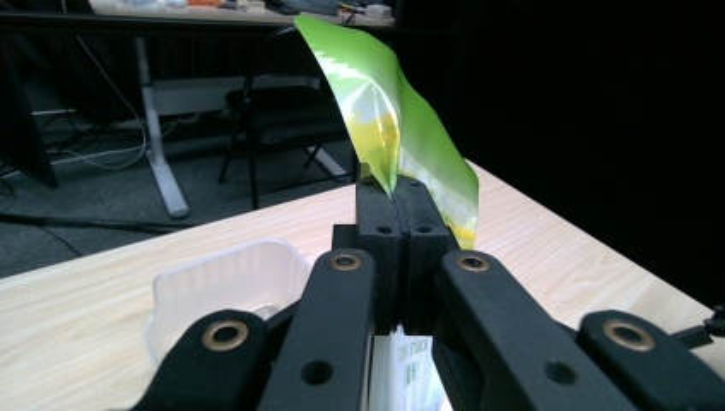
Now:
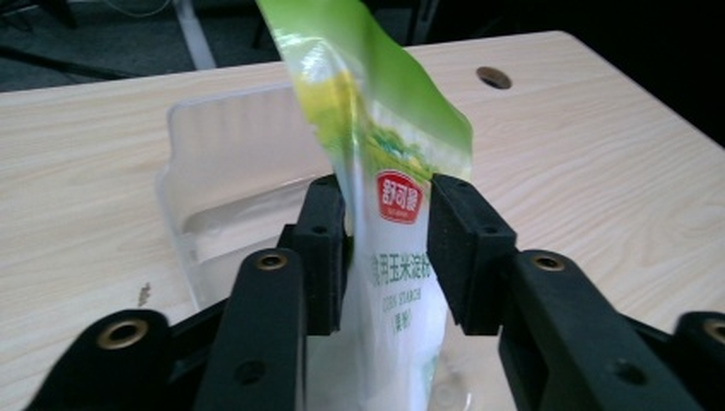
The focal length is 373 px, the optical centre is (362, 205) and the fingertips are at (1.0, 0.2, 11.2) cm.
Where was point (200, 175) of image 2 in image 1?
[176, 319]
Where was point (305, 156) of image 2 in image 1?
[255, 291]
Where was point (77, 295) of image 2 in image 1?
out of view
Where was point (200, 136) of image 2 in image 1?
[176, 292]
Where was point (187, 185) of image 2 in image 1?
[166, 328]
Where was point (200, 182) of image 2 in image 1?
[176, 324]
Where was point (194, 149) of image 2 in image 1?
[171, 301]
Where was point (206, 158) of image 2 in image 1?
[180, 306]
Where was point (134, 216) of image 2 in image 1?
[124, 358]
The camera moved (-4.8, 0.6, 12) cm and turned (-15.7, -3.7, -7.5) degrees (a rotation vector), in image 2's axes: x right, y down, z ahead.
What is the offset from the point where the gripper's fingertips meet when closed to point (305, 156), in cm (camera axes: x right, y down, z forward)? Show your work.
Match in image 1: (255, 291)
Lens distortion: small
Without the rotation = (255, 291) rotated by (15.7, 3.7, 7.5) degrees = (279, 174)
Disparity in x = 279 - 305 = -26 px
Pixels from centre = 279 - 362 = -83 px
Depth = (focal length * move right - pixels from centre * move ahead) / disparity = (373 * (-4.8) - (-83) * 12) / (-26) = (-1790.4 - (-996)) / (-26) = -794.4 / (-26) = 30.6 cm
Right of the camera = (x - centre x) * depth / focal length = (305 - 362) * 30.6 / 373 = -4.7 cm
Down from the camera = (y - centre y) * depth / focal length = (156 - 205) * 30.6 / 373 = -4.0 cm
From the fingertips = (right, down, depth) - fingertips = (-4.7, -4.0, 30.6) - (1.0, 0.2, 11.2) = (-5.7, -4.2, 19.4) cm
Between the fingers? no
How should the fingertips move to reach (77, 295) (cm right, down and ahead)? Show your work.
Match in image 1: out of view, so can't triangulate
Depth by eye ~ 22.7 cm
Right of the camera ~ -17.6 cm
Down from the camera ~ 5.5 cm
From the fingertips = (right, down, depth) - fingertips = (-17.6, 5.5, 22.7) - (1.0, 0.2, 11.2) = (-18.6, 5.3, 11.5) cm
Between the fingers? no
